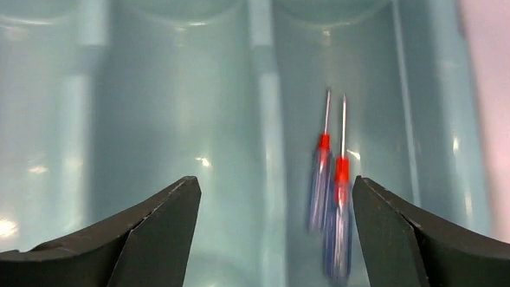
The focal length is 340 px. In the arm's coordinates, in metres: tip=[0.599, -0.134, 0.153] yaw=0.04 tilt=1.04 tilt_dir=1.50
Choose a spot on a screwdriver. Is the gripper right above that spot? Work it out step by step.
Screwdriver: pixel (322, 159)
Spot straight below the gripper: (254, 188)
Gap right in the image ≈ 0.057 m
Gap up in the image ≈ 0.024 m
Image right, in the arm's axes = (cos(yaw), sin(yaw)) = (cos(0.04), sin(0.04)) = (0.999, 0.040)
Image up, in the arm's axes = (-sin(yaw), cos(yaw)) = (-0.040, 0.999)
Move = gap right · image right + gap up · image up = 0.057 · (0.999, 0.040) + 0.024 · (-0.040, 0.999) = (0.056, 0.026) m
New position = tip + move = (0.599, -0.134) + (0.056, 0.026) = (0.655, -0.108) m
Distance to move = √(0.056² + 0.026²) = 0.062 m
Lined up (within 0.02 m)? 0.062 ≥ 0.02, so no
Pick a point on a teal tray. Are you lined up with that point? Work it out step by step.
Teal tray: pixel (166, 55)
Spot straight below the gripper: (254, 188)
Gap right in the image ≈ -0.069 m
Gap up in the image ≈ 0.108 m
Image right, in the arm's axes = (cos(yaw), sin(yaw)) = (cos(0.04), sin(0.04)) = (0.999, 0.040)
Image up, in the arm's axes = (-sin(yaw), cos(yaw)) = (-0.040, 0.999)
Move = gap right · image right + gap up · image up = -0.069 · (0.999, 0.040) + 0.108 · (-0.040, 0.999) = (-0.073, 0.105) m
New position = tip + move = (0.599, -0.134) + (-0.073, 0.105) = (0.526, -0.029) m
Distance to move = √((-0.073)² + 0.105²) = 0.128 m
Lined up (within 0.02 m)? 0.128 ≥ 0.02, so no
